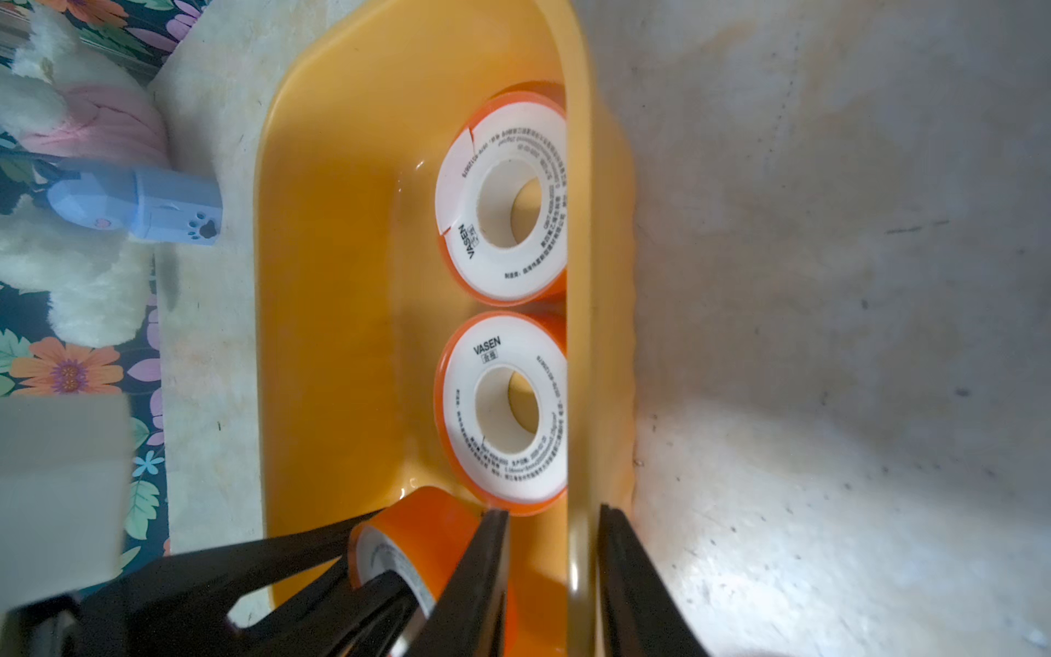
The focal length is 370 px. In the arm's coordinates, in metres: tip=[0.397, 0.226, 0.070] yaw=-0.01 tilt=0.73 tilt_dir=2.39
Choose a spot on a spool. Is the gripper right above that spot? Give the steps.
Spool: at (505, 254)
Where the gripper would land: (621, 461)
Gap right in the picture: about -0.033 m
Gap up in the picture: about 0.074 m
Picture right, in the arm's axes = (cos(yaw), sin(yaw)) = (cos(-0.01), sin(-0.01)) = (1.000, -0.010)
Picture up, in the arm's axes = (-sin(yaw), cos(yaw)) = (0.010, 1.000)
Move = gap right * picture right + gap up * picture up = -0.033 * (1.000, -0.010) + 0.074 * (0.010, 1.000) = (-0.032, 0.074) m
Target = tip + move = (0.397, 0.226) + (-0.032, 0.074) = (0.365, 0.300) m
Length of the move = sqrt((-0.032)^2 + 0.074^2) = 0.081 m
Lined up (within 0.02 m)? 0.081 >= 0.02, so no
